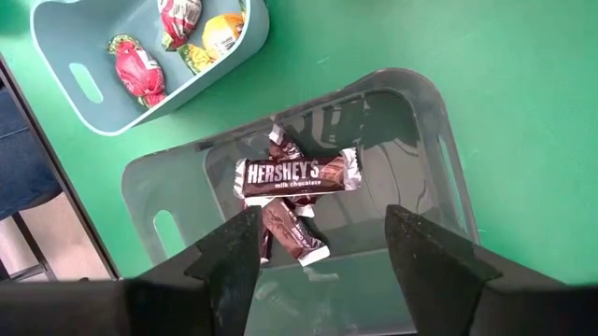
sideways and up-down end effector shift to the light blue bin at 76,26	7 inches to the left, then 3 inches up.
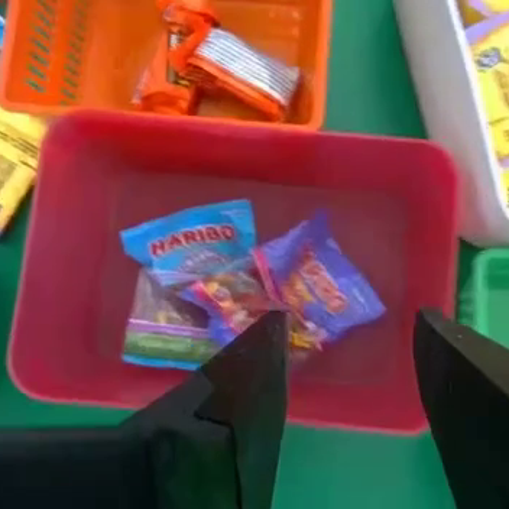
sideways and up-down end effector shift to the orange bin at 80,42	5 inches to the left, then 3 inches up.
